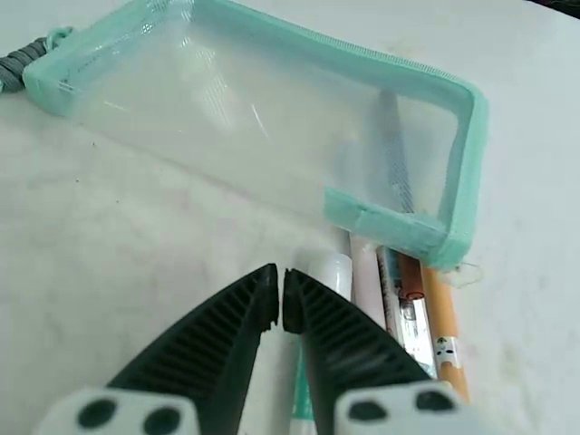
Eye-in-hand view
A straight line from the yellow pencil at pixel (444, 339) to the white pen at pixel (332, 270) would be 2.3 inches long.
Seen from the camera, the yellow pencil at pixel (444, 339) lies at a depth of 7.2 inches.
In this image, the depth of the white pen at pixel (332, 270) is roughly 7.4 inches.
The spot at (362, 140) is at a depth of 9.7 inches.
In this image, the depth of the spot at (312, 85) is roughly 10.2 inches.
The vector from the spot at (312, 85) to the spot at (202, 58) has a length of 2.7 inches.
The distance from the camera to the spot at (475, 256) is 8.7 inches.
